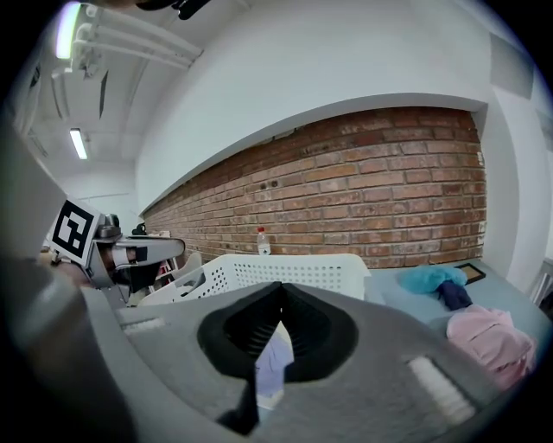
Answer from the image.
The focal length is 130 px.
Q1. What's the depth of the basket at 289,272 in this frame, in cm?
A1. 29.6 cm

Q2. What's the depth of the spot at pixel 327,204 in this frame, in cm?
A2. 55.7 cm

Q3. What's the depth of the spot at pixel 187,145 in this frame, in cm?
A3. 77.8 cm

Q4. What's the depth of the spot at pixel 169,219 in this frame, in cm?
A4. 148.2 cm

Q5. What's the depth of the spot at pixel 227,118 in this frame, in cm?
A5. 56.3 cm

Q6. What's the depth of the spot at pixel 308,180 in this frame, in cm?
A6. 57.9 cm

